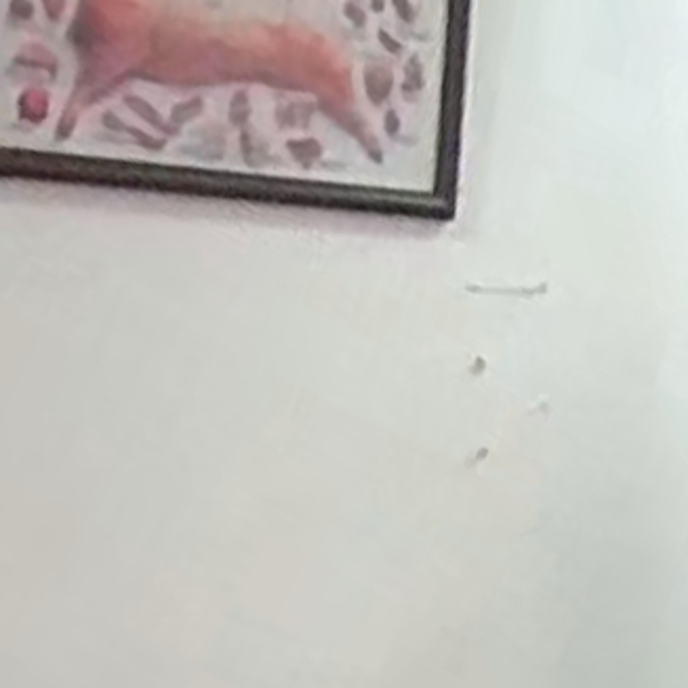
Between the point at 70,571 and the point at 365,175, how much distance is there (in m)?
0.319

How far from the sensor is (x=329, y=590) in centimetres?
103.4

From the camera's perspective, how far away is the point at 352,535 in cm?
104.0

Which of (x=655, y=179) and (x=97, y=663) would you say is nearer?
(x=97, y=663)

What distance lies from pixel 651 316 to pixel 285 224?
323 mm

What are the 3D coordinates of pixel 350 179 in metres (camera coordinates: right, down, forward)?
(0.005, -0.109, 1.010)

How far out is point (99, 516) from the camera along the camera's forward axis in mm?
945

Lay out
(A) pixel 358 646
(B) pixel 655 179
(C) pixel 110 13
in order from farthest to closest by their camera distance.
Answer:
1. (B) pixel 655 179
2. (A) pixel 358 646
3. (C) pixel 110 13

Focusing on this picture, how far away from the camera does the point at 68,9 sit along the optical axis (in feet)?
2.973

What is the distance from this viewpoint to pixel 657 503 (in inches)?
45.63

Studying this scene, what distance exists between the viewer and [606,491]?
1.138 metres

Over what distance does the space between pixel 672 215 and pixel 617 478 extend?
230 mm

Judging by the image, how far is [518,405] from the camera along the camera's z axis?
109.6cm

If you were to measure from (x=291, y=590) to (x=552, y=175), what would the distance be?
0.365 m

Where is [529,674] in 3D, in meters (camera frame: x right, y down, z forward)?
(0.139, 0.248, 1.119)

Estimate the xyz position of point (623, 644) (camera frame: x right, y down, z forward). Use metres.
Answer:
(0.216, 0.233, 1.152)

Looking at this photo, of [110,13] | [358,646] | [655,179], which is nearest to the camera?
[110,13]

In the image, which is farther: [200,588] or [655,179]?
[655,179]

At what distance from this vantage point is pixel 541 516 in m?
1.113

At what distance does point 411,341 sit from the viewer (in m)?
1.051

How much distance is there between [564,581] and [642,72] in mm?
416

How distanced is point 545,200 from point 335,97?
20.2 centimetres
